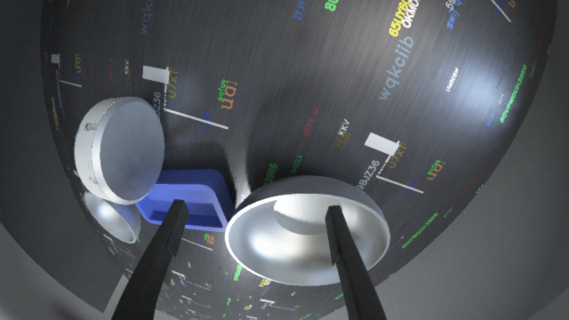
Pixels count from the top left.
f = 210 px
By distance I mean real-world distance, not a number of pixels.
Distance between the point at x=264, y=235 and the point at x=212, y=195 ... 7.6 cm
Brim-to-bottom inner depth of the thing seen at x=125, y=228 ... 3.8 cm
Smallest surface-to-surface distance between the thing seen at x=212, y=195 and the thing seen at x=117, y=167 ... 0.9 cm
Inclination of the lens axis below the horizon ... 57 deg
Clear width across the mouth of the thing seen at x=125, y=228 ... 8.9 cm
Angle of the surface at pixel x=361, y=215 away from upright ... 53 deg
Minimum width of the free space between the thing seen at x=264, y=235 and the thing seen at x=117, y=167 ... 7.5 cm
